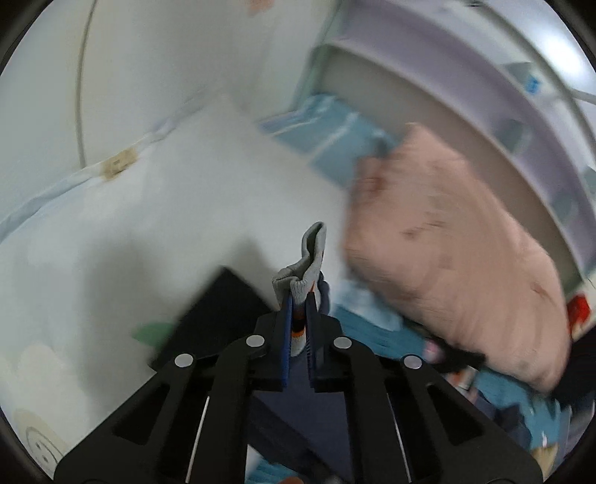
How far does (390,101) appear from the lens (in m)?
0.690

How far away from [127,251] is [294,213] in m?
0.219

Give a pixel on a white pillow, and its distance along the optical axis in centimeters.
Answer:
(168, 223), 23.6 centimeters

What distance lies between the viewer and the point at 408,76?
1.790ft

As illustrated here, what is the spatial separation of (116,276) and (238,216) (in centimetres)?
16.3

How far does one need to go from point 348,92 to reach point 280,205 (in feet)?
2.341

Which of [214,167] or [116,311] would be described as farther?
[214,167]

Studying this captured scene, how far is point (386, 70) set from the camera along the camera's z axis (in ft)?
2.034

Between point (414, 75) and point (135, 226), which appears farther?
point (414, 75)

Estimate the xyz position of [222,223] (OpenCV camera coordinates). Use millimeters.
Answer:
(-92, -20, 265)

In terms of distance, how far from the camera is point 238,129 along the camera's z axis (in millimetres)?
344

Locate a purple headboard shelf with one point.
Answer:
(466, 82)

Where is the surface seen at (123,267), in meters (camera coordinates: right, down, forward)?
(-0.178, 0.028, 0.181)

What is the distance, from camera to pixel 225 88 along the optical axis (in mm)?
351

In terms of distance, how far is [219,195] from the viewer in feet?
0.925

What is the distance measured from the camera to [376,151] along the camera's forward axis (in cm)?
63.9

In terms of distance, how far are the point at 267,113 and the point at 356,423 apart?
0.673 meters

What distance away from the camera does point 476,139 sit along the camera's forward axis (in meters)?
0.600

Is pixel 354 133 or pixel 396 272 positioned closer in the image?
pixel 396 272
